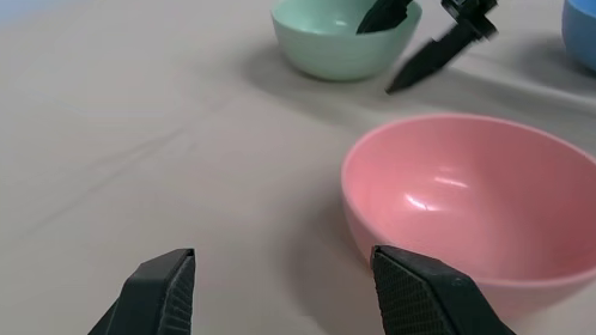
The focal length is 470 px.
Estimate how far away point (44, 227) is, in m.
0.299
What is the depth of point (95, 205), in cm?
31.1
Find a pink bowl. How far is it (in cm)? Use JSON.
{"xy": [494, 196], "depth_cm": 26.8}
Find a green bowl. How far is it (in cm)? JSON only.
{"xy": [314, 10], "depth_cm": 46.3}
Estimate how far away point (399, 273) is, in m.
0.085
